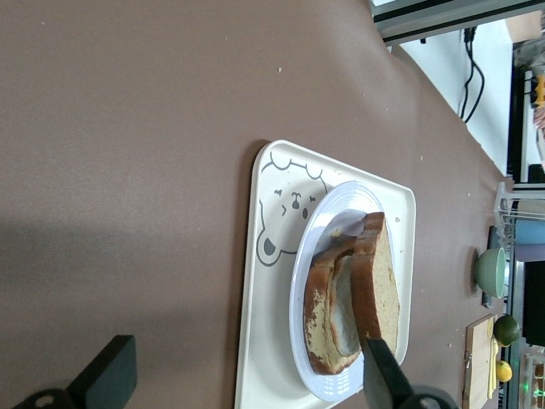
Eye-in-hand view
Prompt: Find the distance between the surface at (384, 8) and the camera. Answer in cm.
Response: 48.6 cm.

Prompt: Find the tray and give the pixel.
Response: (267, 367)

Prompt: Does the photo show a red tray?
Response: No.

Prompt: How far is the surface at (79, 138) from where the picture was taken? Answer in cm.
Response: 22.0 cm.

